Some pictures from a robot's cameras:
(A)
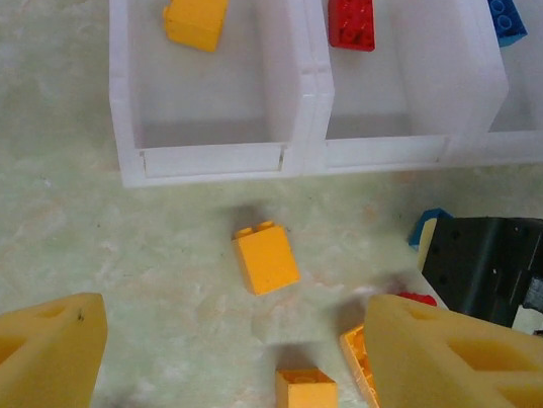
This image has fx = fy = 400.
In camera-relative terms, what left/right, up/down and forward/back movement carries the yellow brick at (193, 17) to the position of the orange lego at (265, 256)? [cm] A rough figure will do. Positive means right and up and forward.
(5, -17, -3)
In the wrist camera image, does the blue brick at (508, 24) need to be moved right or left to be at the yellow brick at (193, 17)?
left
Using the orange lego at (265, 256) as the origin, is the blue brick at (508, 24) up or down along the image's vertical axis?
up
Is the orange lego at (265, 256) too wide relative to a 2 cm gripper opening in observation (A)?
Yes.
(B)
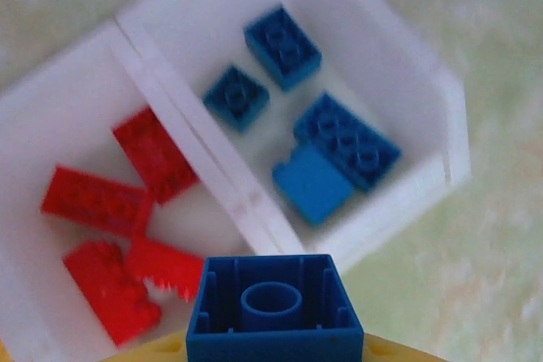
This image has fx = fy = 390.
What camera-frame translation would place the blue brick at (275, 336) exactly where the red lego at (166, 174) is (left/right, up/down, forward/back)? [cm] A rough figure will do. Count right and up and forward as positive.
(-7, 4, 18)
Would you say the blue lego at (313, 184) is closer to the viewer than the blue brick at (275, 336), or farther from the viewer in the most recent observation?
farther
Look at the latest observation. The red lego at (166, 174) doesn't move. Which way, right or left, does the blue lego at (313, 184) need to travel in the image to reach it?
left
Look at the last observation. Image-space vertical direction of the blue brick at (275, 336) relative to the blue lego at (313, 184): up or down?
down
